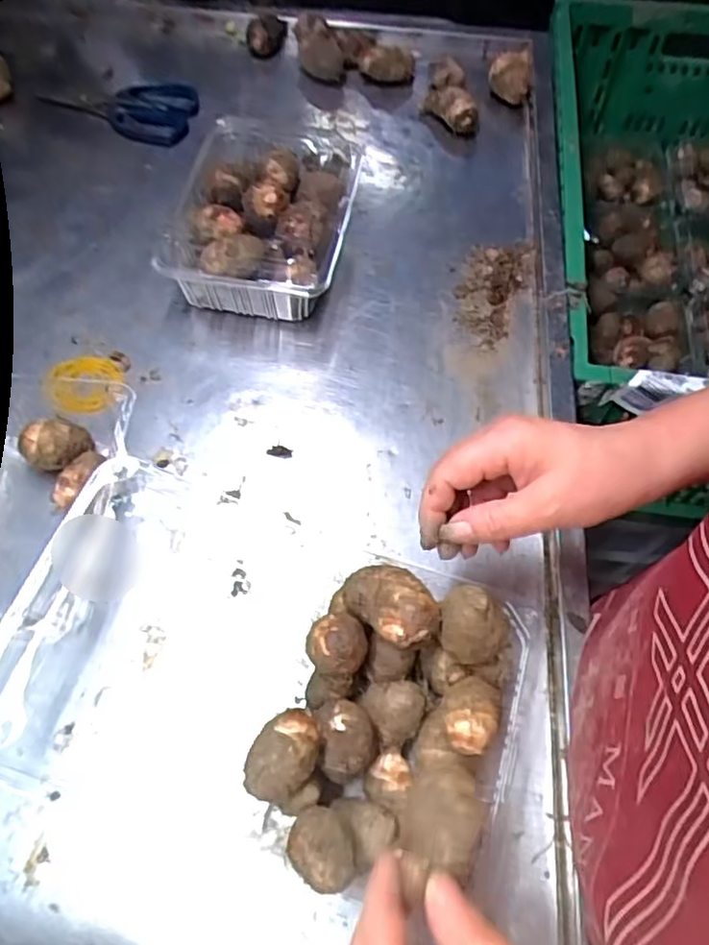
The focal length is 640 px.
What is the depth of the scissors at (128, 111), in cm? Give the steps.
Opposite edges: (39, 100), (199, 100)
Actual size across the line of sight ≈ 15.6 cm
Size in pixels = 199 - 39 = 160 px
Depth = focal length · actual size / size in pixels = 640 · 15.6 / 160 = 62.4 cm
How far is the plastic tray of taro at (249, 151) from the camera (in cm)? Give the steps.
Opposite edges: (282, 127), (230, 313)
Actual size across the line of sight ≈ 15.8 cm
Size in pixels = √((282 - 230)² + (313 - 127)²) = 193 px
Depth = focal length · actual size / size in pixels = 640 · 15.8 / 193 = 52.4 cm
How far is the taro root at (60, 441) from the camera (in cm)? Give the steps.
Opposite edges: (17, 445), (94, 445)
Actual size across the line of sight ≈ 5.3 cm
Size in pixels = 94 - 17 = 77 px
Depth = focal length · actual size / size in pixels = 640 · 5.3 / 77 = 44.1 cm
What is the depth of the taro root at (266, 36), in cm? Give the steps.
Opposite edges: (266, 13), (266, 59)
Actual size across the line of sight ≈ 4.8 cm
Size in pixels = 59 - 13 = 46 px
Depth = focal length · actual size / size in pixels = 640 · 4.8 / 46 = 66.8 cm
